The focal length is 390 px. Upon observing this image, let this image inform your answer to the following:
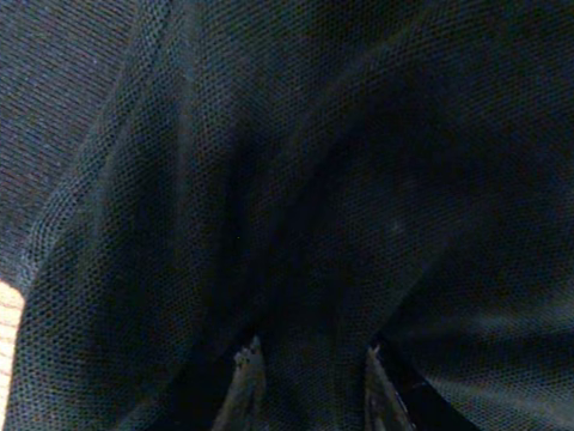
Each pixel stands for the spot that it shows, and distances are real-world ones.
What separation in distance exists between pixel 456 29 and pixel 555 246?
0.06 m

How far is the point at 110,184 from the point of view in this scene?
8.3cm

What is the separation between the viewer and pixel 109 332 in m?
0.08

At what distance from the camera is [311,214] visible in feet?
0.29

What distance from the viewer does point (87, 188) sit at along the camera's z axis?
8.5 centimetres

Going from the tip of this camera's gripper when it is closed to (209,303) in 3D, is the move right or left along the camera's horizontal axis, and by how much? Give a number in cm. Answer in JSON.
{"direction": "left", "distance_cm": 2.3}

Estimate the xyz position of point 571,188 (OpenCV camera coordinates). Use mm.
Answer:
(66, -6, 85)

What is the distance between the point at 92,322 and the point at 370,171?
67 mm

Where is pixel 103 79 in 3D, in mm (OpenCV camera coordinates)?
(-40, -29, 86)

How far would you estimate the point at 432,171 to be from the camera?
0.09 meters

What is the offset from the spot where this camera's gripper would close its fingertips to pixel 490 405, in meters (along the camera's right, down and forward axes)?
(0.047, 0.015, 0.000)

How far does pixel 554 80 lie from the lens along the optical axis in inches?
3.12

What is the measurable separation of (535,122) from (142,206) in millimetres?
87

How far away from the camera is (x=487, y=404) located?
95 millimetres

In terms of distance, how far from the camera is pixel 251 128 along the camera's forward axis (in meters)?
0.08

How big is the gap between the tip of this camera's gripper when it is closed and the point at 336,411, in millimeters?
17

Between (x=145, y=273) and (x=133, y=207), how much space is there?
1.5 cm

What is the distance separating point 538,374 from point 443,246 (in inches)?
1.66

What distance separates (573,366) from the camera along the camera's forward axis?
9.2 centimetres

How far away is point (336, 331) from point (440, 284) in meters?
0.03

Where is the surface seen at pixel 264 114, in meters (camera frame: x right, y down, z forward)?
(-0.005, -0.021, 0.083)
